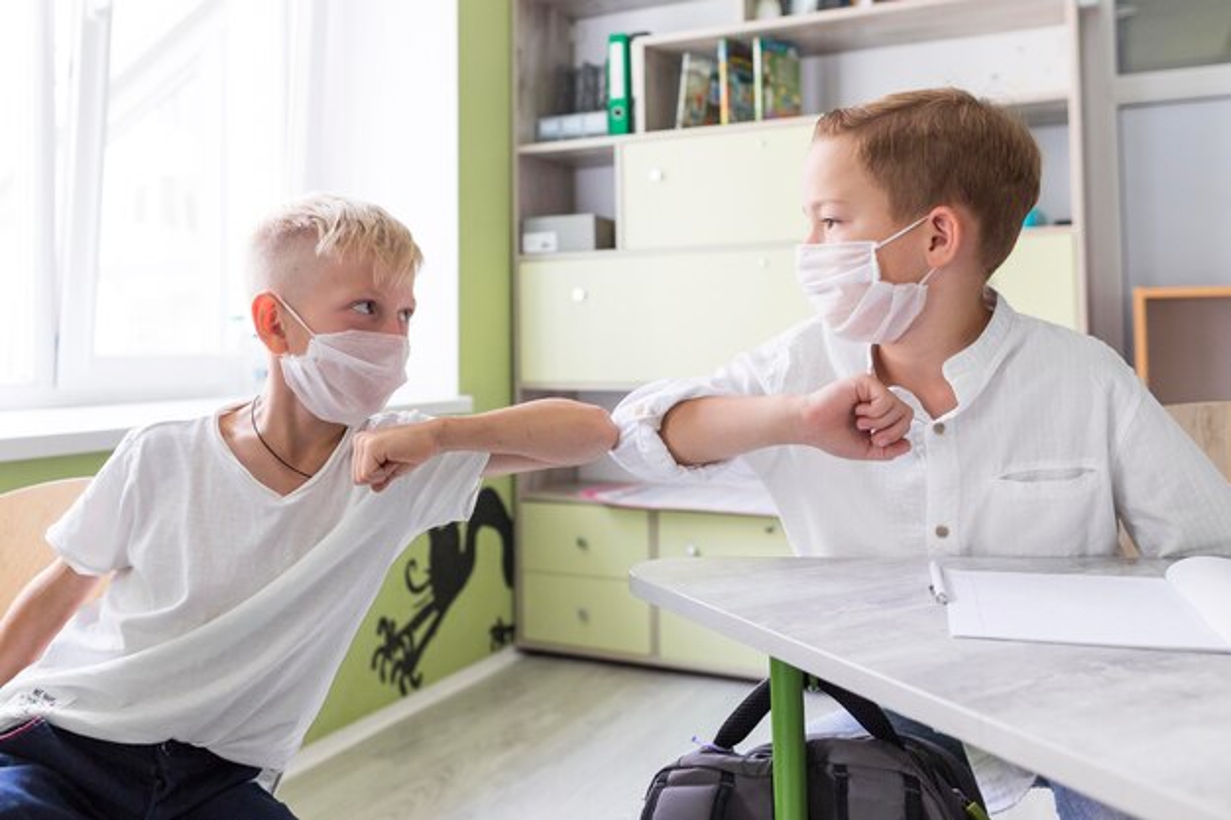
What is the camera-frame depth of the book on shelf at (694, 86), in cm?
298.6
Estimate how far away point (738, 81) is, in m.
2.93
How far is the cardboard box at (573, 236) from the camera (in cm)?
313.5
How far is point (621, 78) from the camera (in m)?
3.06
